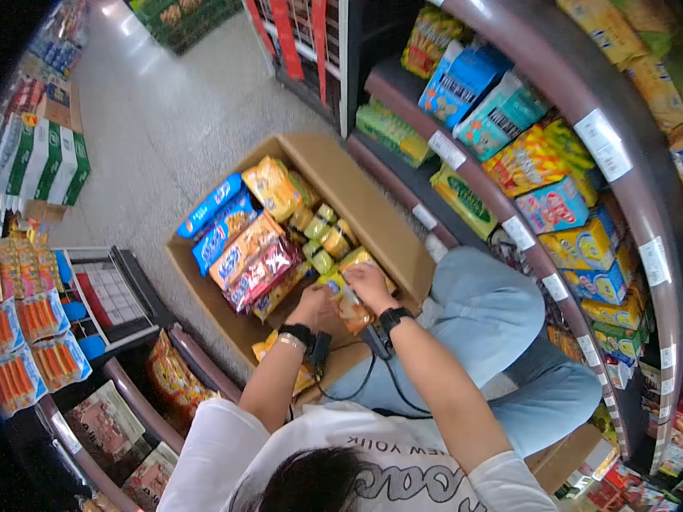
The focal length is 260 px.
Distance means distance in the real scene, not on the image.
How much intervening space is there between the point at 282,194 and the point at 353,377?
1.427 ft

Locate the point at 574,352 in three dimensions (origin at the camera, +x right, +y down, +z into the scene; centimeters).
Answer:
(73.9, 31.8, 55.3)

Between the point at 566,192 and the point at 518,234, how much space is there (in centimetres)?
16.5

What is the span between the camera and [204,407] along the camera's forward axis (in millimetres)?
282

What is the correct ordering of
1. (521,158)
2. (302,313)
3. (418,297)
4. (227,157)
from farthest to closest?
(227,157) → (418,297) → (302,313) → (521,158)

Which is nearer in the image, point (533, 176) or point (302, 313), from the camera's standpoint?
point (533, 176)

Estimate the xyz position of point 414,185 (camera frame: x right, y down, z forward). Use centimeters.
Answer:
(20.7, -20.3, 71.5)

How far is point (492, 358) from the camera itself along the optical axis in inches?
13.33

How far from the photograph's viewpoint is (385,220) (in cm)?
59.4

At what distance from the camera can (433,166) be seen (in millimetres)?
688

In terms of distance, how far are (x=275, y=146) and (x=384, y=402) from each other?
62.8 centimetres

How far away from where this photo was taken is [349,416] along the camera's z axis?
0.298 m

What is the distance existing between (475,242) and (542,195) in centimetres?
36.2

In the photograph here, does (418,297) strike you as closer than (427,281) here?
Yes

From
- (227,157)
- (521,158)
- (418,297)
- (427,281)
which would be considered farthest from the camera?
(227,157)

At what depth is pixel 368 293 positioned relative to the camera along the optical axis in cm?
47.3

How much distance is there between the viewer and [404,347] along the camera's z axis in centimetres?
37.4

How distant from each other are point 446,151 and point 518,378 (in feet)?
1.884

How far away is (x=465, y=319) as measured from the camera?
370 mm

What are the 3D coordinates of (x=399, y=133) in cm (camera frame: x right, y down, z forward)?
(14.9, -32.9, 64.2)

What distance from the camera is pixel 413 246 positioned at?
25.19 inches

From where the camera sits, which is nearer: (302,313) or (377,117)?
(302,313)

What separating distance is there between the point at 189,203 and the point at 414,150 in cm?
80.2
